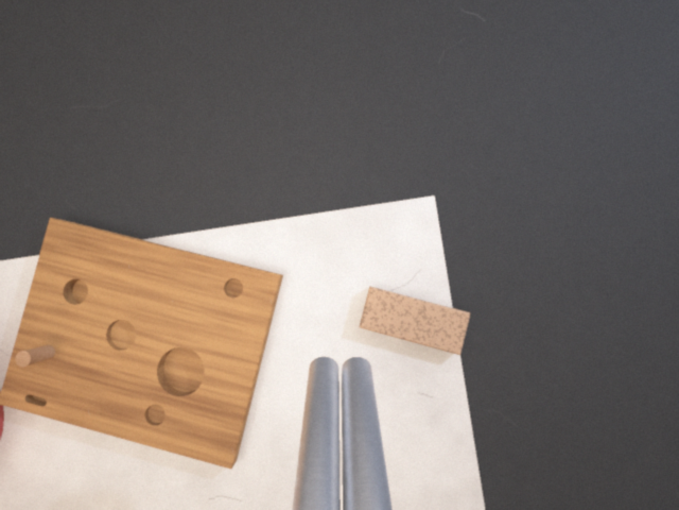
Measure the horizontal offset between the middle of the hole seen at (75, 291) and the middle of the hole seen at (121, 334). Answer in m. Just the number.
0.036

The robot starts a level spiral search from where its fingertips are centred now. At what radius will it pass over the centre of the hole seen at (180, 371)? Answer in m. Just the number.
0.091

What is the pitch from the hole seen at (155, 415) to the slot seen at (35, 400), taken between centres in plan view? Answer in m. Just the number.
0.068

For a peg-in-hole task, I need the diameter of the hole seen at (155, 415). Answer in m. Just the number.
0.011

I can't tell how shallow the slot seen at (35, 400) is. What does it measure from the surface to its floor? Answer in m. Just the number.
0.005

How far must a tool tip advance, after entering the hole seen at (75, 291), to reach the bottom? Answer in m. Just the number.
0.006

